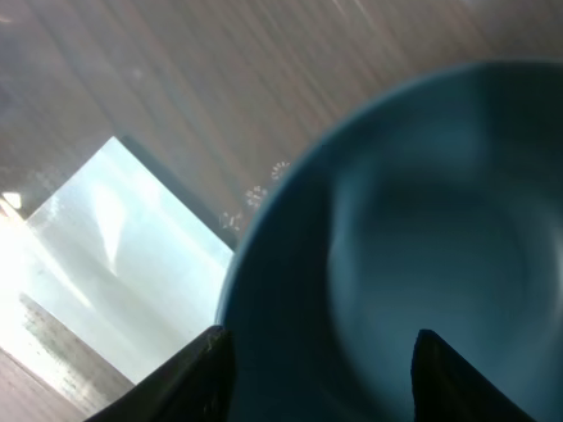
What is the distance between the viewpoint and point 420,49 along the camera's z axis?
0.175m

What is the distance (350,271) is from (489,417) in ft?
0.261

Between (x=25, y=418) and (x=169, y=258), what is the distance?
9.5 centimetres

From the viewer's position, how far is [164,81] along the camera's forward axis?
0.174 m

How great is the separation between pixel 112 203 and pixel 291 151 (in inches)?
3.05

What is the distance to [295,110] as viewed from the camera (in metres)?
0.177

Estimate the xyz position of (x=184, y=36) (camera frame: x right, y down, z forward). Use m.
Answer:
(-0.039, -0.071, 0.172)

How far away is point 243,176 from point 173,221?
0.035m

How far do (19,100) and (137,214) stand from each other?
6.3 cm

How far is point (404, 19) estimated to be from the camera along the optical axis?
174 millimetres

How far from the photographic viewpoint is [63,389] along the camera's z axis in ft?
0.616

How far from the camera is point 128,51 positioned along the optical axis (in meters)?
0.172

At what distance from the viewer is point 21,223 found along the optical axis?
178 mm

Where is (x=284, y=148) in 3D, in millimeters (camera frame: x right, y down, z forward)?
(2, -27, 178)

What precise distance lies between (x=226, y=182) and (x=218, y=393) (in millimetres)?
101

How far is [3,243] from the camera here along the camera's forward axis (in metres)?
0.179

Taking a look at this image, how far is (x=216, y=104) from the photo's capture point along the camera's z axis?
176mm

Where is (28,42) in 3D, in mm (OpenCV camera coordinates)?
(-99, -66, 171)
